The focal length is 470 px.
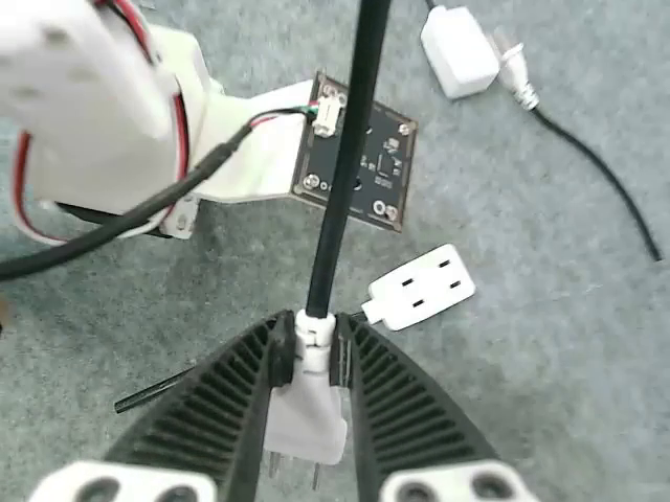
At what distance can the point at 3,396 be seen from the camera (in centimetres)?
21.4

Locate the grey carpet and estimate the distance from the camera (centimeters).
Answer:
(544, 314), 27.8 centimeters

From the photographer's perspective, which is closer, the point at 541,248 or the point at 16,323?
the point at 16,323

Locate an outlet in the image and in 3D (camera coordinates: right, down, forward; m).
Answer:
(422,288), at (0.040, 0.019, 0.246)

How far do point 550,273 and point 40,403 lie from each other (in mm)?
278

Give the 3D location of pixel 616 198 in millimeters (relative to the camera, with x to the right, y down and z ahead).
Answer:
(175, -35, 307)

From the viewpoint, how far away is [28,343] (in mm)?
221

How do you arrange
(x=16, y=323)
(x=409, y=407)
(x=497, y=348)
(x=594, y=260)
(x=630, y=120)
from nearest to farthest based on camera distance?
(x=409, y=407), (x=16, y=323), (x=497, y=348), (x=594, y=260), (x=630, y=120)

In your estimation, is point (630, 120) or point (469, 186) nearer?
point (469, 186)

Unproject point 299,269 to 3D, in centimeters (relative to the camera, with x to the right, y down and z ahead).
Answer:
(-2.5, 1.0, 25.4)

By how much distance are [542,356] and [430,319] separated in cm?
7.0

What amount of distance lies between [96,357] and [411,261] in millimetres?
163

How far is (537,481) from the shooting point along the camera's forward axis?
25.5 centimetres

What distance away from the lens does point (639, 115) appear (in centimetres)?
32.7

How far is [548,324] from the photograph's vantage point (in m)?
0.277

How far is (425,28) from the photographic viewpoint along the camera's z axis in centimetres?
29.1

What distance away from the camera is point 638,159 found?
1.044 feet

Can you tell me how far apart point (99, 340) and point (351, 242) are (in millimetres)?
135

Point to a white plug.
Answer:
(304, 413)

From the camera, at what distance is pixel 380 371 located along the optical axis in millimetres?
110
